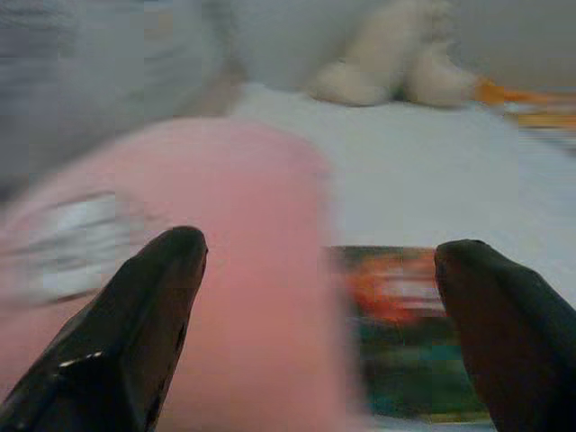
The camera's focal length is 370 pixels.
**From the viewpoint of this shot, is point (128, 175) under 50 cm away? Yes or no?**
yes

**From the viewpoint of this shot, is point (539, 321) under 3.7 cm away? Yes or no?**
no

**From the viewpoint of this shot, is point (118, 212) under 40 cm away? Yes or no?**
yes

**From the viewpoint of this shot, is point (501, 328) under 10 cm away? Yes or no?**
yes

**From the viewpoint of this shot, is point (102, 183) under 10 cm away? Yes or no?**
no

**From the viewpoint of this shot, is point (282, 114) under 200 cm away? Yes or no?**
yes

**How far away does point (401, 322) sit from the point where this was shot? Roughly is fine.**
~32 cm

